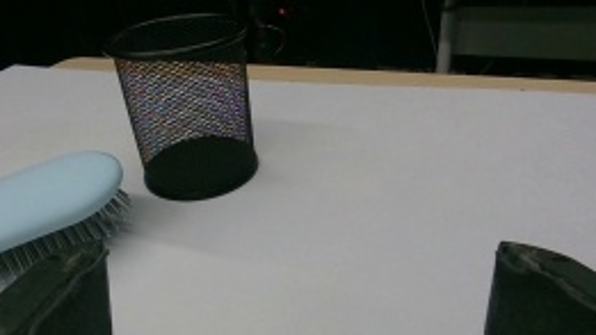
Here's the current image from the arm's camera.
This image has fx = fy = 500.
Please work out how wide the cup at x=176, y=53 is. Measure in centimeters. approximately 7.4 centimeters
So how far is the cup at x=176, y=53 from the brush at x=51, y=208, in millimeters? approximately 108 millimeters
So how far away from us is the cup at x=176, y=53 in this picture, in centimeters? approximately 27.0 centimeters
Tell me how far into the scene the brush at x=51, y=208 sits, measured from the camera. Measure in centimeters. approximately 26.5 centimeters
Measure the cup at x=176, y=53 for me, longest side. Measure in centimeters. approximately 12.5 centimeters
